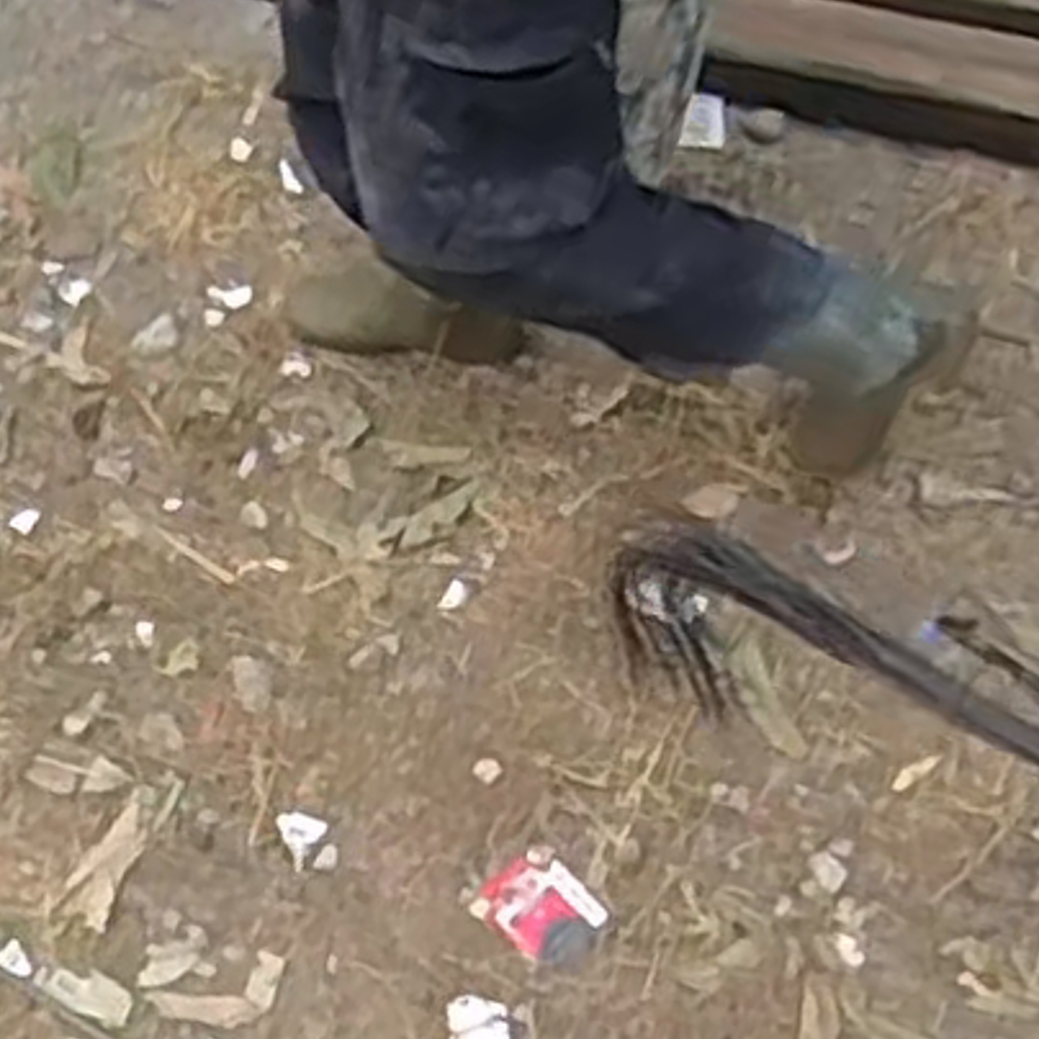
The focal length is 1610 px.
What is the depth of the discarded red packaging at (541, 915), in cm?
159.1
